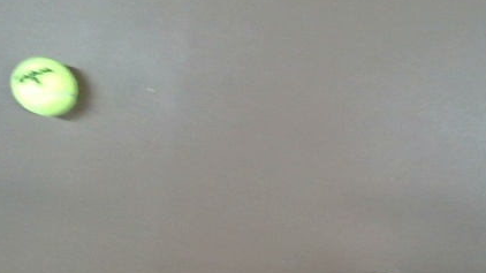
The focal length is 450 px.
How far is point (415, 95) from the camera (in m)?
0.576
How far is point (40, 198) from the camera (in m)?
0.599
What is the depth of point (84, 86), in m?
0.574
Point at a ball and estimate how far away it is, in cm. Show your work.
Location: (42, 83)
Edge pixels: (32, 110), (57, 61)
Apparent span = sqrt((57 - 32)**2 + (110 - 61)**2) = 55 px
True span ~ 6.6 cm
Distance = focal length * true span / apparent span = 450 * 6.6 / 55 = 54.0 cm
